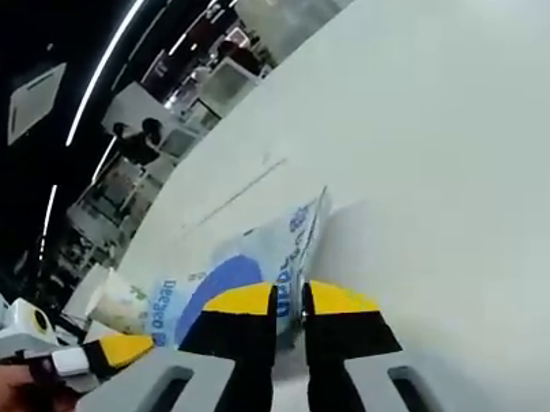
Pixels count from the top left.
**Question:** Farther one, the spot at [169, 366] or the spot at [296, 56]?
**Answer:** The spot at [296, 56]

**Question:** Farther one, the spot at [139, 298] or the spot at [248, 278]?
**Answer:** The spot at [139, 298]

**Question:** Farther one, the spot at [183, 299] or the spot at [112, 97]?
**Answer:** The spot at [112, 97]

